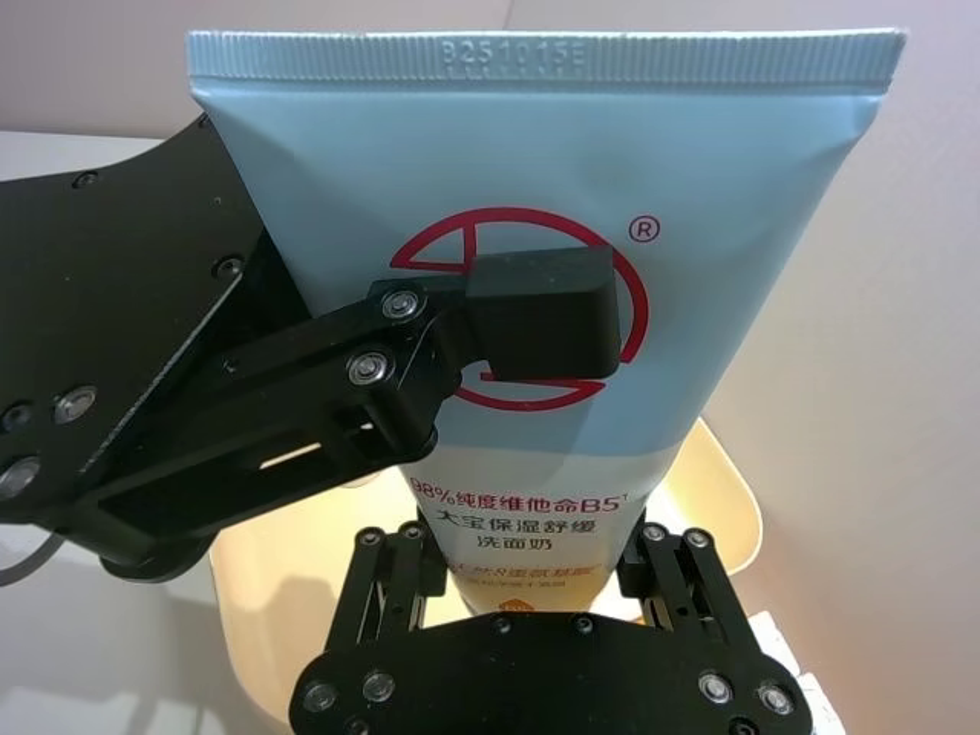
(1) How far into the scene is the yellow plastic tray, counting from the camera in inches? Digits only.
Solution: 14.9
